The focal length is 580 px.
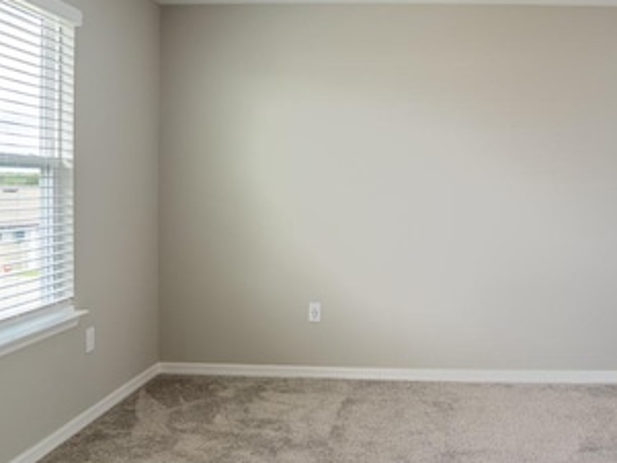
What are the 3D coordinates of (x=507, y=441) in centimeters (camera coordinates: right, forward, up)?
(103, 292, -108)

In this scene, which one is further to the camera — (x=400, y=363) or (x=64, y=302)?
(x=400, y=363)

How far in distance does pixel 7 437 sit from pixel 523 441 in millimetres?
2378

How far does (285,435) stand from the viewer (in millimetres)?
3137

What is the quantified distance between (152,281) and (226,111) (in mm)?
1230

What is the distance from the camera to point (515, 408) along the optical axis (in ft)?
10.9

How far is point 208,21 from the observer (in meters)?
4.00

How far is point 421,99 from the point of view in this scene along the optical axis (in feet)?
12.3

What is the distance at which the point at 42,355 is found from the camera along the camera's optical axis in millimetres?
3037

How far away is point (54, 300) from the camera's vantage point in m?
3.16

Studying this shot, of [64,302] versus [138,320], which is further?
[138,320]

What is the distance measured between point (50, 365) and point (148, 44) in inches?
80.7

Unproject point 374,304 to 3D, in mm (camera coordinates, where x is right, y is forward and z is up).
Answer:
(460, 3910, -482)

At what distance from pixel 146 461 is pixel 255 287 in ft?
4.53

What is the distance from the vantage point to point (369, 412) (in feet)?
11.1

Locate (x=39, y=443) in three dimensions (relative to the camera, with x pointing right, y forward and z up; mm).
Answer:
(-1210, 3034, -978)

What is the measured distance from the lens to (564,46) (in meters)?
3.55

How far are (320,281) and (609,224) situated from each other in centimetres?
196

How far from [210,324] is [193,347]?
0.19 metres

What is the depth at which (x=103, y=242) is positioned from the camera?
354cm
